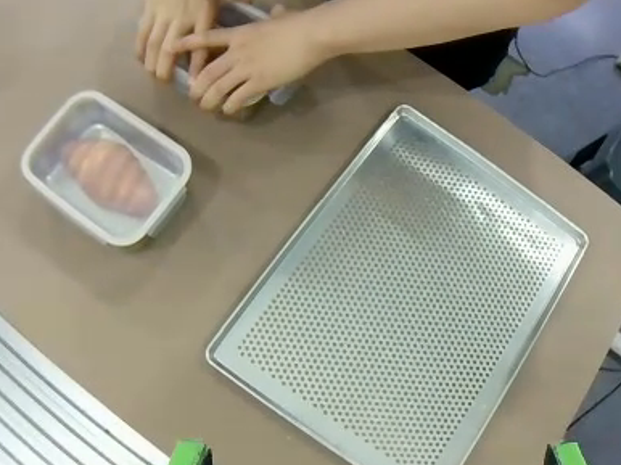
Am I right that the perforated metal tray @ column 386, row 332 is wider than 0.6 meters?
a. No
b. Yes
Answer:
a
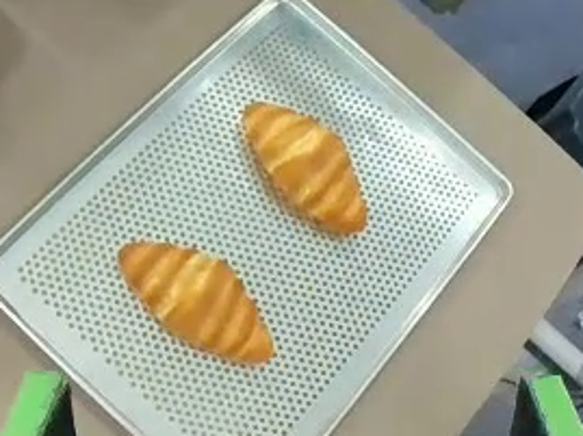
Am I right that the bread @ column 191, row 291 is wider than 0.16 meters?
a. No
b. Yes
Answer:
a
